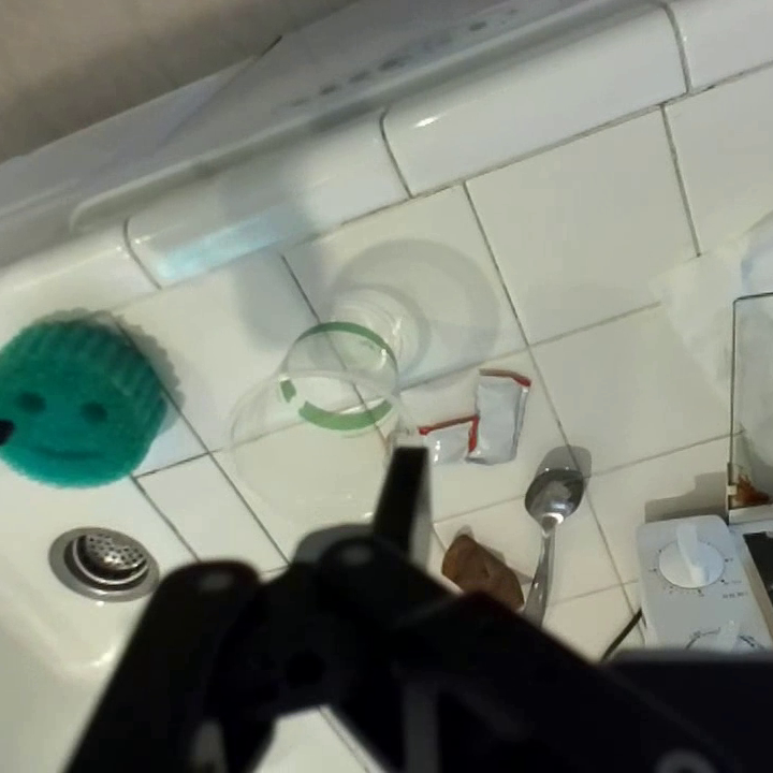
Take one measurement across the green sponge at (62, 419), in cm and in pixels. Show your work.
Real size ≈ 10.2 cm
Edges: (33, 478), (108, 328)
Apparent size = sqrt((108 - 33)^2 + (478 - 328)^2) = 168 px
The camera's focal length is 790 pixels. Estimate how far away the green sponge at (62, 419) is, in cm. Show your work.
Depth = focal length * real size / apparent size = 790 * 10.2 / 168 = 48.0 cm
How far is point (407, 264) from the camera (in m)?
0.451
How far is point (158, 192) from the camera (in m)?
0.451
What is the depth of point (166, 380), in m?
0.489
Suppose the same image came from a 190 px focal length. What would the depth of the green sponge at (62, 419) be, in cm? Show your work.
Depth = focal length * real size / apparent size = 190 * 10.2 / 168 = 11.5 cm
